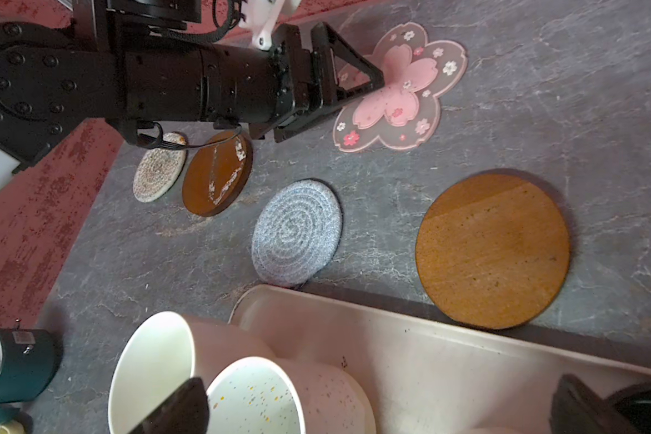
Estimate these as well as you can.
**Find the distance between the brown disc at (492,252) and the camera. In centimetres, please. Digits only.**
27.0

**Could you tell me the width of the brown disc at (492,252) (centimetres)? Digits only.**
10.8

